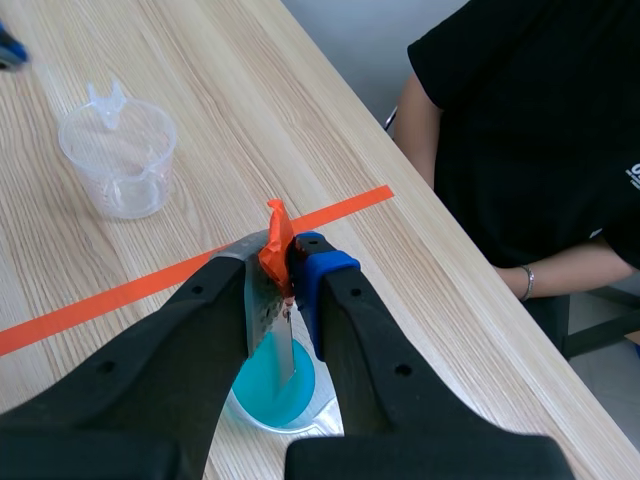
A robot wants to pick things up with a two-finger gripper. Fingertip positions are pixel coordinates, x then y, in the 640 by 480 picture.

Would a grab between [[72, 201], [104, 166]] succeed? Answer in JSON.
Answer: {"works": true}

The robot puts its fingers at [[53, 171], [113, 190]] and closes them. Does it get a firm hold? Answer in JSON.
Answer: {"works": false, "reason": "finger_hits_object"}

